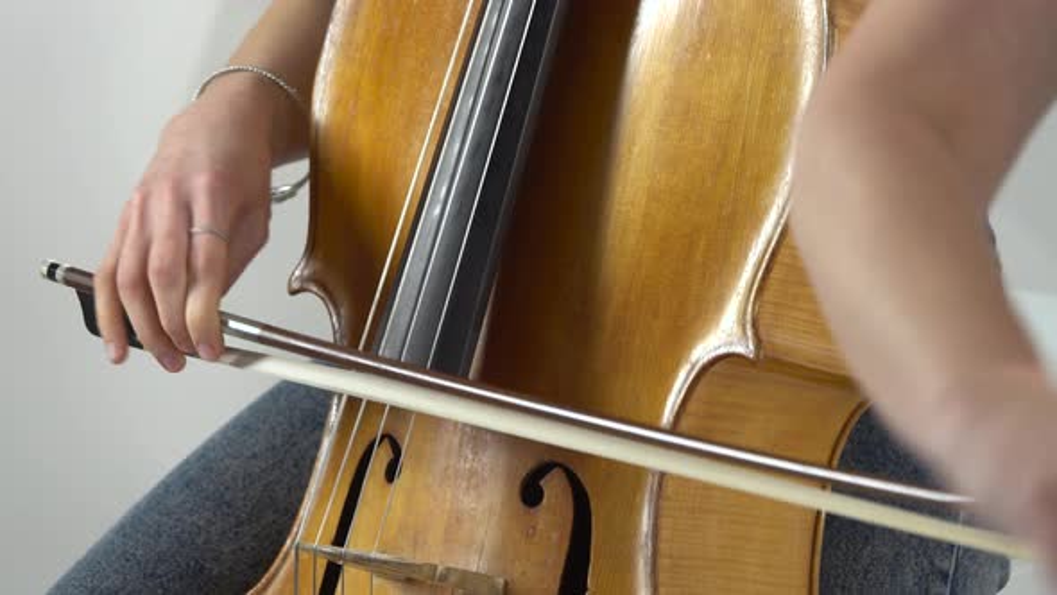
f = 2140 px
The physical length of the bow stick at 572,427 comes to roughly 0.65 metres.
